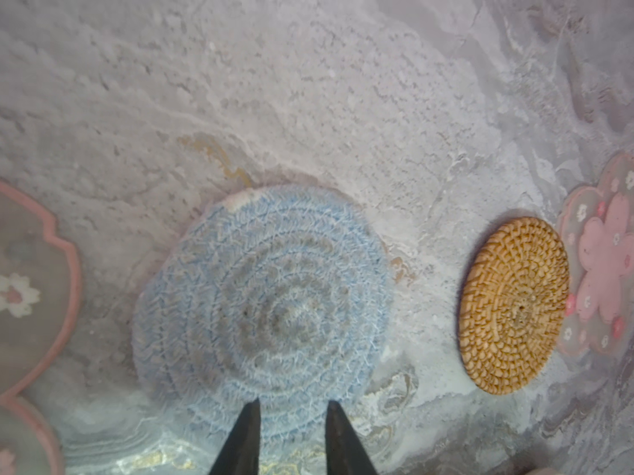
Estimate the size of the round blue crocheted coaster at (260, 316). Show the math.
Physical span ≈ 10.0 cm
Opposite edges: (191, 419), (355, 207)
Apparent span = √((355 − 191)² + (419 − 207)²) = 268 px
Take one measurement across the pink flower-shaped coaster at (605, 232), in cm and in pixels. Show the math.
Physical span ≈ 15.0 cm
Opposite edges: (604, 353), (605, 166)
Apparent span = √((605 − 604)² + (353 − 166)²) = 187 px
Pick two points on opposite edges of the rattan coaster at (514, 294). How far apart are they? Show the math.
Physical span ≈ 10.6 cm
Opposite edges: (495, 394), (530, 217)
Apparent span = √((530 − 495)² + (394 − 217)²) = 180 px
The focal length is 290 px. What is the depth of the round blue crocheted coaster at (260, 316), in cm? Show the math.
Distance = focal length × physical span ÷ apparent span = 290 × 10.0 ÷ 268 = 10.8 cm
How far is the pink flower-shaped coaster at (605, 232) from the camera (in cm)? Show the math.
Distance = focal length × physical span ÷ apparent span = 290 × 15.0 ÷ 187 = 23.3 cm
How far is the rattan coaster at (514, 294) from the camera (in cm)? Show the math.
Distance = focal length × physical span ÷ apparent span = 290 × 10.6 ÷ 180 = 17.1 cm
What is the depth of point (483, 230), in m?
0.169
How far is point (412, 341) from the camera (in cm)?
15.5
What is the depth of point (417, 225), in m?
0.147
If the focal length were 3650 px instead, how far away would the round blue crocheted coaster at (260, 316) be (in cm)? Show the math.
Distance = focal length × physical span ÷ apparent span = 3650 × 10.0 ÷ 268 = 136.2 cm
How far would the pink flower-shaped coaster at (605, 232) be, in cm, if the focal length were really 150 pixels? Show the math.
Distance = focal length × physical span ÷ apparent span = 150 × 15.0 ÷ 187 = 12.0 cm
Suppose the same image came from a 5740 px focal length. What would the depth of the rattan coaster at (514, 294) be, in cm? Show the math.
Distance = focal length × physical span ÷ apparent span = 5740 × 10.6 ÷ 180 = 338.0 cm
